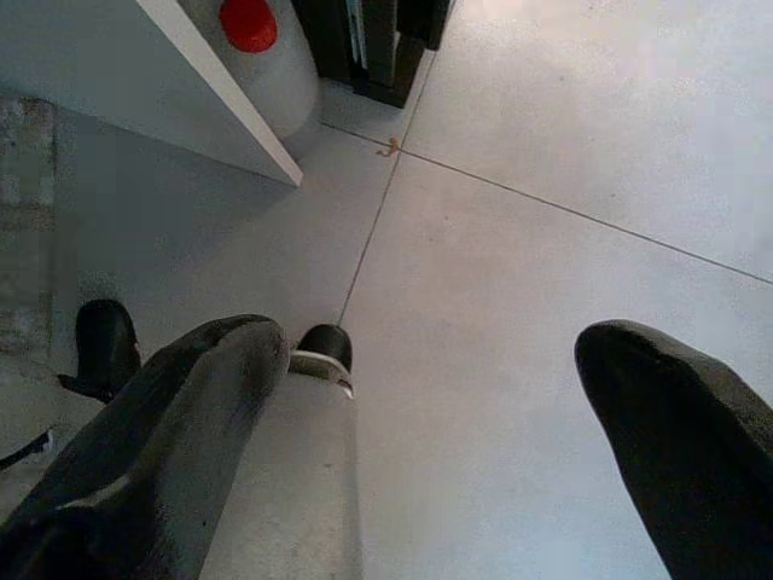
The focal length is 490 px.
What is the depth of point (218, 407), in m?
0.075
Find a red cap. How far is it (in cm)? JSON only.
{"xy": [248, 21], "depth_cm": 35.0}
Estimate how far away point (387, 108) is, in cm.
61.2
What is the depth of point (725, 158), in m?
0.615
